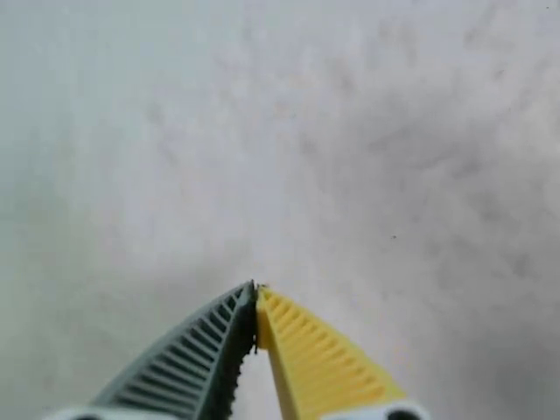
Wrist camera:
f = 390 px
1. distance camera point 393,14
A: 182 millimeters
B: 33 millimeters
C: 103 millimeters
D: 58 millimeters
A: 182 millimeters
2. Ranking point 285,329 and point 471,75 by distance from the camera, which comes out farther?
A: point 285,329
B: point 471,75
B: point 471,75
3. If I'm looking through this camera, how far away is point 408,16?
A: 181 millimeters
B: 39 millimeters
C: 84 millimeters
A: 181 millimeters
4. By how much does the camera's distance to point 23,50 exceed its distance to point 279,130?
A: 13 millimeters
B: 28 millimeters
B: 28 millimeters
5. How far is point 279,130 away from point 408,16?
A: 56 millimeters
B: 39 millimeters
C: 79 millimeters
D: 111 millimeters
C: 79 millimeters
